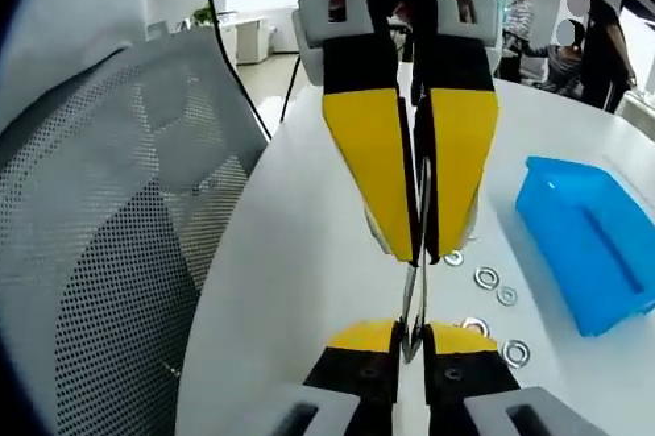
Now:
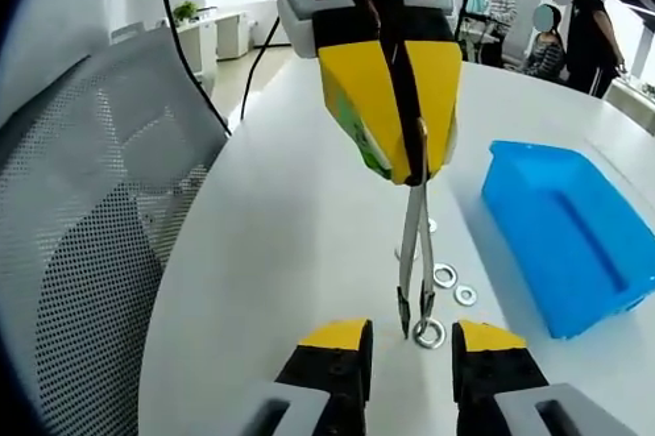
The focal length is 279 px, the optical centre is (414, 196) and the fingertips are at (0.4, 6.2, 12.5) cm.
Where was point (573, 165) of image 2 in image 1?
[598, 181]
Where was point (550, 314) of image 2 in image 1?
[579, 314]
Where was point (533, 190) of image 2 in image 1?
[561, 203]
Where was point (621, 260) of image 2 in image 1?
[639, 267]
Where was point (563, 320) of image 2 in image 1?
[590, 320]
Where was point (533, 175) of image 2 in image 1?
[562, 189]
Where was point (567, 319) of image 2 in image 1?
[593, 319]
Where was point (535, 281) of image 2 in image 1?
[566, 284]
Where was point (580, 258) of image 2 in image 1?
[603, 266]
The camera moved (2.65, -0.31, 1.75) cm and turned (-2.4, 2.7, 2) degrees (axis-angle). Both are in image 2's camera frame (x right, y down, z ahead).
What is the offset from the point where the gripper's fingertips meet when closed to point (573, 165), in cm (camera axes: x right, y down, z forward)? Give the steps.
Match in image 1: (598, 181)
Lens distortion: too large to triangulate
Depth ~ 26.0 cm
Right of the camera ~ 16.9 cm
Down from the camera ~ -3.4 cm
From the fingertips = (right, down, depth) - fingertips = (16.9, -3.4, 26.0) - (0.4, 6.2, 12.5) = (16.5, -9.6, 13.5) cm
Between the fingers? no
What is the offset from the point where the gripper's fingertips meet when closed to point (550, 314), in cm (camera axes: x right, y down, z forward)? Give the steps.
Match in image 1: (579, 314)
Lens distortion: too large to triangulate
Depth ~ 15.4 cm
Right of the camera ~ 8.8 cm
Down from the camera ~ 7.6 cm
From the fingertips = (right, down, depth) - fingertips = (8.8, 7.6, 15.4) - (0.4, 6.2, 12.5) = (8.4, 1.4, 2.9) cm
Between the fingers? no
